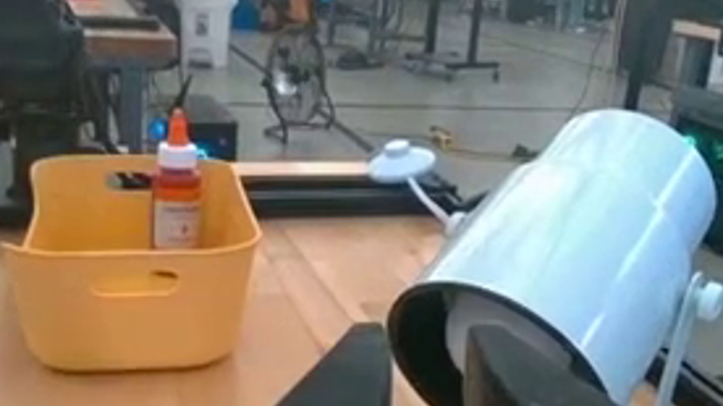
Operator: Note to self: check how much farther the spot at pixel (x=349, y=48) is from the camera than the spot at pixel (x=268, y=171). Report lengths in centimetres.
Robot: 361 centimeters.
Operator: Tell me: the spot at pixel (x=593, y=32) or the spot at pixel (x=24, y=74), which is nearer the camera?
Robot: The spot at pixel (x=24, y=74).
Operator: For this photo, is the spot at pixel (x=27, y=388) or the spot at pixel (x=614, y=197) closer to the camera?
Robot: The spot at pixel (x=614, y=197).
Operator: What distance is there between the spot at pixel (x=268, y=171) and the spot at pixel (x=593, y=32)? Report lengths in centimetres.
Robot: 385 centimeters.
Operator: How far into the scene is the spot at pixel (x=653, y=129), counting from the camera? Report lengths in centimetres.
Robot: 41 centimeters.
